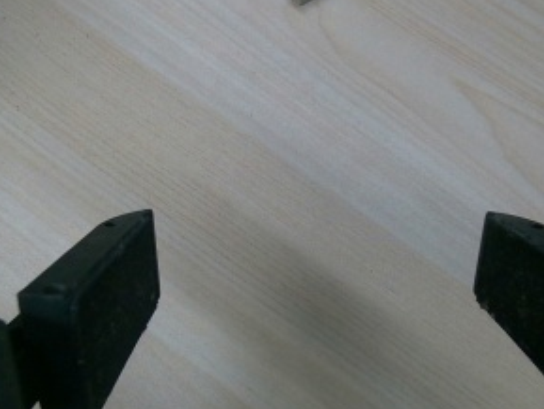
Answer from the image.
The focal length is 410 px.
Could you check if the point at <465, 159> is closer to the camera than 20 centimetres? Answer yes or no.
Yes
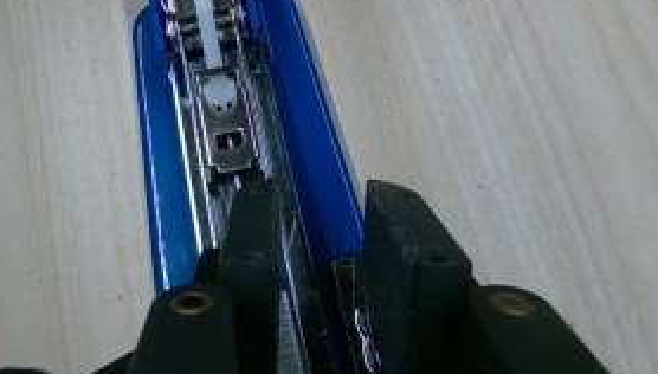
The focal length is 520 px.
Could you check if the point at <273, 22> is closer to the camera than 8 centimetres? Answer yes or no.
No
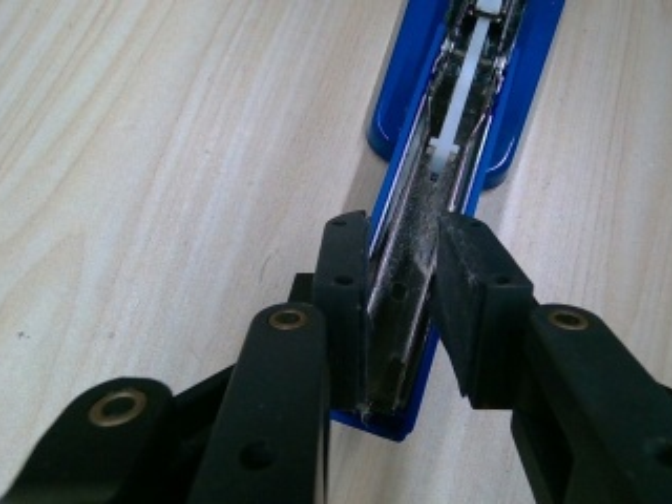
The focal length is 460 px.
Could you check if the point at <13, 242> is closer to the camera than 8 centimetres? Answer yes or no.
No
